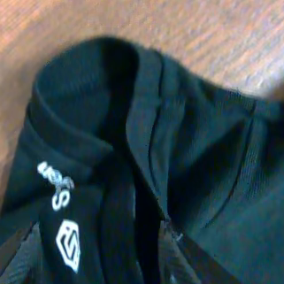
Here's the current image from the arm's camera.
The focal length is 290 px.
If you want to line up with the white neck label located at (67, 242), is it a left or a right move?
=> left
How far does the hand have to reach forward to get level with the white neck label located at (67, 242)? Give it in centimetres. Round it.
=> 2 cm
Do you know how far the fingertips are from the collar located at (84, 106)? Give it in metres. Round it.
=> 0.07 m
